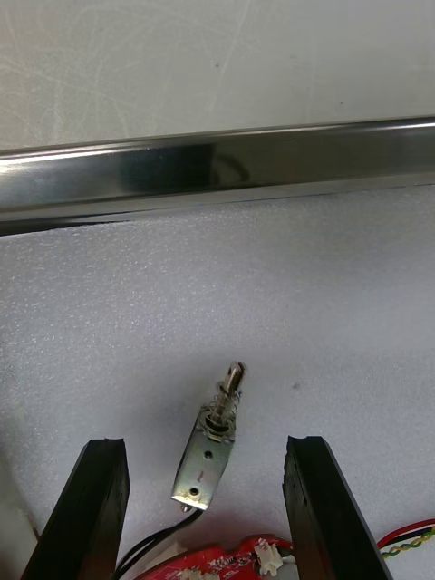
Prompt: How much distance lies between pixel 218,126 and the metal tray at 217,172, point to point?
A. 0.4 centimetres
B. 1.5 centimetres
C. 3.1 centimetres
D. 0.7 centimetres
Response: C. 3.1 centimetres

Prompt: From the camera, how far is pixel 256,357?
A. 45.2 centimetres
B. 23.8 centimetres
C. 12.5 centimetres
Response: C. 12.5 centimetres

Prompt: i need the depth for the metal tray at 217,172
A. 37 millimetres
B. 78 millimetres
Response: B. 78 millimetres

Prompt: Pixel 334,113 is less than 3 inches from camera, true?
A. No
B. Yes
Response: A. No

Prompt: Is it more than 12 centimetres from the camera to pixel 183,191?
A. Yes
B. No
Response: B. No

